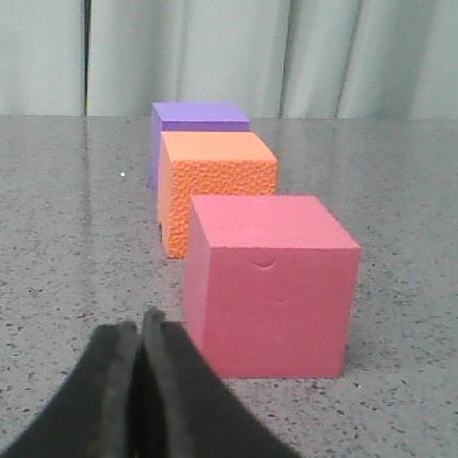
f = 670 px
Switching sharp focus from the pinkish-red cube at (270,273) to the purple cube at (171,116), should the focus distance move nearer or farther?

farther

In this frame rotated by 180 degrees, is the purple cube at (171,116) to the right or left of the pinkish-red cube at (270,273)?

right

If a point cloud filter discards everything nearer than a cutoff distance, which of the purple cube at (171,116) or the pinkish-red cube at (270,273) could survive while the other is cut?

the purple cube

